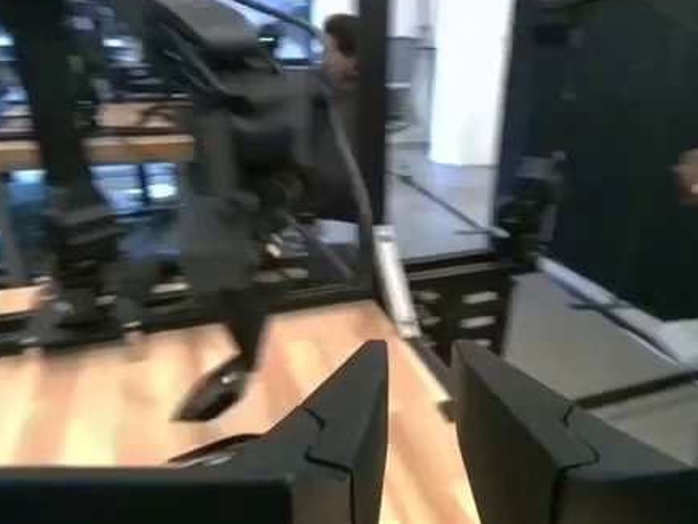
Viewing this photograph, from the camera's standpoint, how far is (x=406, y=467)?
0.443 meters

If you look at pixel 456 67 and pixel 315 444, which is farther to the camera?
pixel 456 67

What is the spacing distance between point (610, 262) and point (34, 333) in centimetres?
252.1

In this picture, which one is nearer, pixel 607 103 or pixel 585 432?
pixel 585 432

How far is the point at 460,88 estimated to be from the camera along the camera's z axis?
4.379 meters

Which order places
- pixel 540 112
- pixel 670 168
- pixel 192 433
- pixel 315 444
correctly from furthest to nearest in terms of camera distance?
pixel 540 112 → pixel 670 168 → pixel 192 433 → pixel 315 444

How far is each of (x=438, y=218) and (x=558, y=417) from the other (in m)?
3.653

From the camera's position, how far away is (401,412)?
0.508 metres

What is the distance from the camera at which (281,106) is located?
34.9 centimetres

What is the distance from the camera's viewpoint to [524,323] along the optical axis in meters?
2.338

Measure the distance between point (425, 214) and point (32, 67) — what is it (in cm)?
333.4

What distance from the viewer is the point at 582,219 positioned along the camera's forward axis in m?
2.656

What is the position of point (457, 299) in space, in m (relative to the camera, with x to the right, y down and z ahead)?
(0.164, 0.057, 0.770)

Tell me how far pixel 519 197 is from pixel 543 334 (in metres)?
1.663

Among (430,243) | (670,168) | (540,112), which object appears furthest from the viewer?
(430,243)

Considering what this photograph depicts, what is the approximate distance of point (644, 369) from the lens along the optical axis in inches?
78.34

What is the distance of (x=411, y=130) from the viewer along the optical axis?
4.865 m

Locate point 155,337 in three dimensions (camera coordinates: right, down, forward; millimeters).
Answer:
(-235, 93, 640)

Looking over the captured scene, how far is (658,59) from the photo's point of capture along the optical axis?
2.114 meters

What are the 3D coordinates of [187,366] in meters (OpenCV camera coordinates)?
(-0.180, 0.118, 0.586)

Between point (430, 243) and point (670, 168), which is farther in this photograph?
point (430, 243)

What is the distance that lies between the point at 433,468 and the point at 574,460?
0.416 metres

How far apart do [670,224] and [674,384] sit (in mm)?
693
